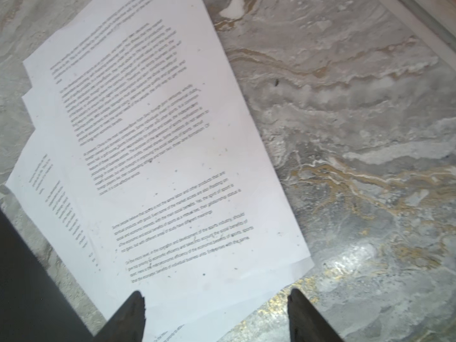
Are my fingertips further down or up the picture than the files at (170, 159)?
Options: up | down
down
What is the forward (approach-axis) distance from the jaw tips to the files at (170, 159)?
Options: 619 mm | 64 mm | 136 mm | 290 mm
136 mm
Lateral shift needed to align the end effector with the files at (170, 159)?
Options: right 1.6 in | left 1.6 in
left 1.6 in
